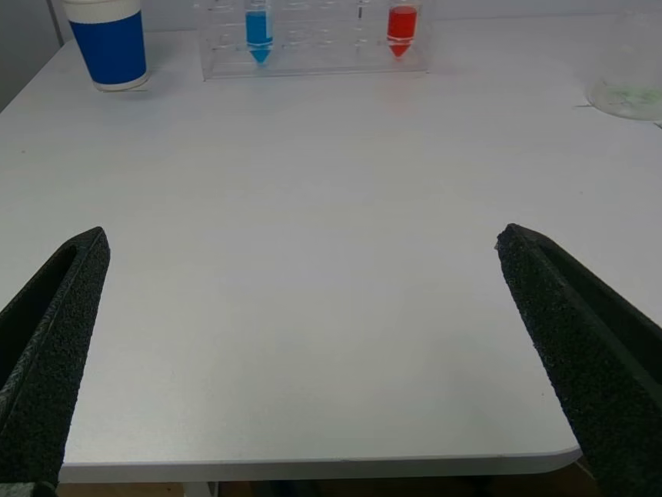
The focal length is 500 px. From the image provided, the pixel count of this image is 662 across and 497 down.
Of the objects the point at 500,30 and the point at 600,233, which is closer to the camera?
the point at 600,233

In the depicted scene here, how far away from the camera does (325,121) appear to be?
45.5 cm

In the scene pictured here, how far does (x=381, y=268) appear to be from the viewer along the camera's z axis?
0.309 m

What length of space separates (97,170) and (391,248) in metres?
0.245

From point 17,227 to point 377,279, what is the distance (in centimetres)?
25.3

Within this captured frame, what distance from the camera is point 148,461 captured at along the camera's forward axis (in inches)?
8.27

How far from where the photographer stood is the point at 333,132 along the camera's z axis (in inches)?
17.21

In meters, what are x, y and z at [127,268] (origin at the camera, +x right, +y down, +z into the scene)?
(-0.128, 0.012, 0.300)

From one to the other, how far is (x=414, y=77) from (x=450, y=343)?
1.147 ft

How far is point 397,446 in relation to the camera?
223 mm

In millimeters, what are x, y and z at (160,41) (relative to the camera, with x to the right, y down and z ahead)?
(-224, -272, 629)

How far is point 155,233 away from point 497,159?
0.875ft

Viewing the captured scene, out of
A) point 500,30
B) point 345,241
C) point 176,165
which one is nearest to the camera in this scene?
point 345,241

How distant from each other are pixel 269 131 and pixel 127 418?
0.938 feet

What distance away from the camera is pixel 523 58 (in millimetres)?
578

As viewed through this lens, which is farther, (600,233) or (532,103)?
(532,103)

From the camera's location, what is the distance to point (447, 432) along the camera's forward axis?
0.229 m

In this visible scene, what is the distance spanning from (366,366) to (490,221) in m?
0.148

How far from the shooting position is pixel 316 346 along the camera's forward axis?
26.2cm

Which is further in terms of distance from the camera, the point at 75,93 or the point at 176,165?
the point at 75,93

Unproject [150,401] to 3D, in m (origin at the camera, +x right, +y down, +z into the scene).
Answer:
(-0.088, 0.075, 0.232)

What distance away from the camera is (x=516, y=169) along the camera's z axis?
0.396 meters

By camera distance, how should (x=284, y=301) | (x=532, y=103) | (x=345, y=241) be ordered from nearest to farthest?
(x=284, y=301)
(x=345, y=241)
(x=532, y=103)
